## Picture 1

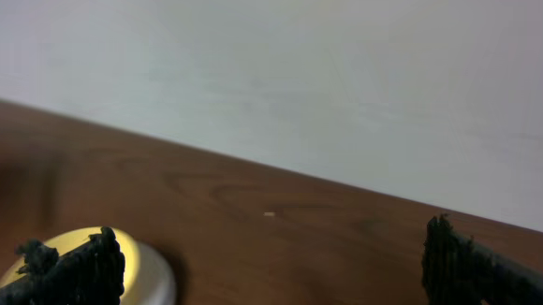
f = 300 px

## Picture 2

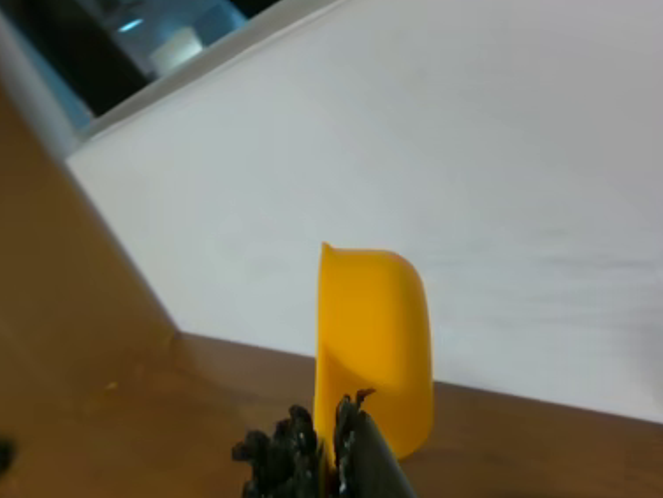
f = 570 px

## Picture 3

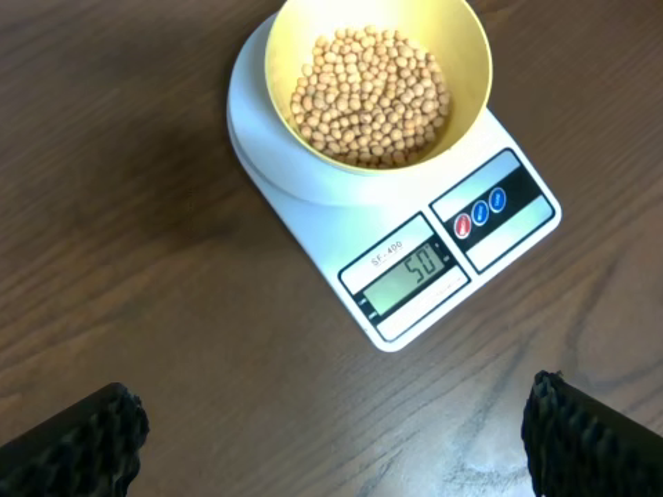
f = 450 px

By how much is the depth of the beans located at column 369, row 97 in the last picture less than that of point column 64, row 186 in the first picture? 25.4 cm
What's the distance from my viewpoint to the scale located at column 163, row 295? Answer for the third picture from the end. 32.3 cm
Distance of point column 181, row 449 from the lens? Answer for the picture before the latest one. 67.2 cm
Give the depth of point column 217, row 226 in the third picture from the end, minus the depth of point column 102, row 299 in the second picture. -47.4 cm
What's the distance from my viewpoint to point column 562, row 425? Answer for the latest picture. 8.2 cm
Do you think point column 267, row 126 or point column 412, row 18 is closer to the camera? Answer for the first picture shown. Point column 412, row 18
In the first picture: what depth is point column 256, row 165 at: 58.8 cm
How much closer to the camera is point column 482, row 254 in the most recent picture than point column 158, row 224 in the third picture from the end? 17.2 cm
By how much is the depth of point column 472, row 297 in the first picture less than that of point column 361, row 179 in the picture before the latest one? 40.6 cm
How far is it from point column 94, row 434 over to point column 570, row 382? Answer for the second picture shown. 66.1 cm
